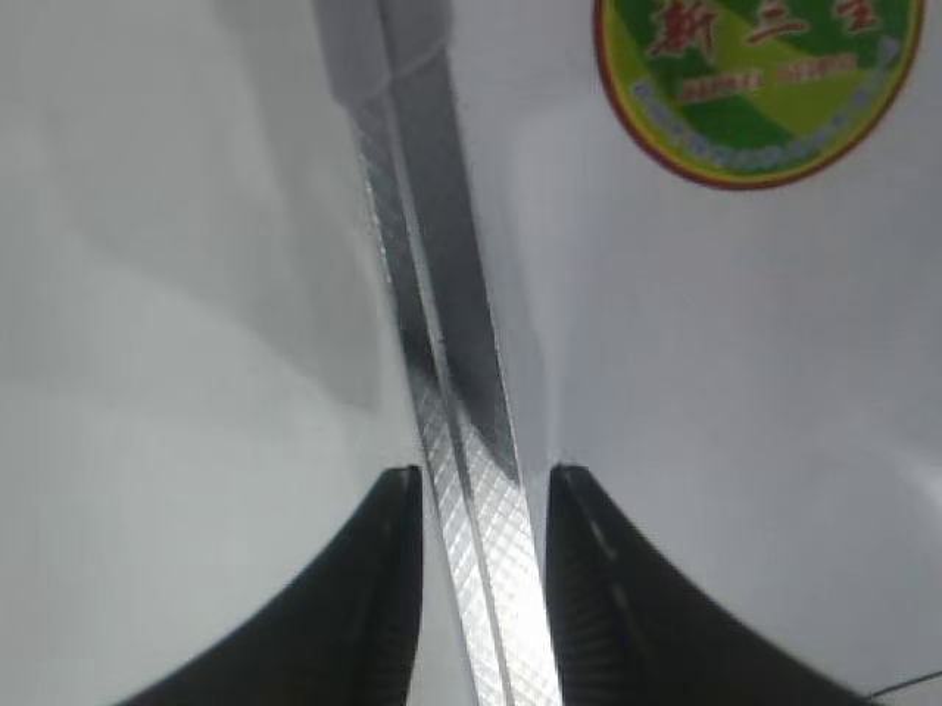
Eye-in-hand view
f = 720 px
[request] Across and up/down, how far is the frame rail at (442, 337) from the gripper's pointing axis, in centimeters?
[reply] 0.8cm to the left, 2.9cm up
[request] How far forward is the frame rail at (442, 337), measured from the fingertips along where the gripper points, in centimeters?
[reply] around 2.0cm
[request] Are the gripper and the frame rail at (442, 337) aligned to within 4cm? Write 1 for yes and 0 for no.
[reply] 1
